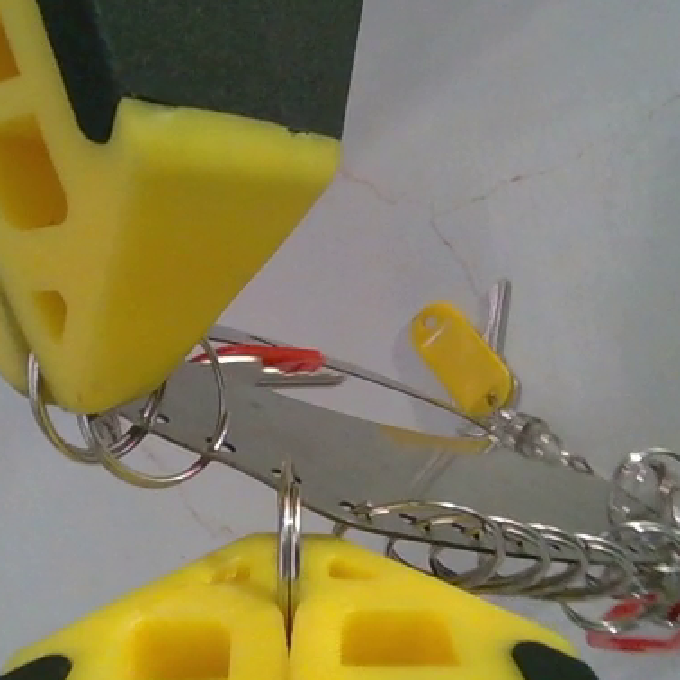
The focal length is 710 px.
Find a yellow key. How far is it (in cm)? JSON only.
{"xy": [459, 351], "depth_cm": 25.6}
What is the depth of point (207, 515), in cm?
32.0
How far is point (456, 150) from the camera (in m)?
0.277
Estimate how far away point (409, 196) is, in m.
0.286
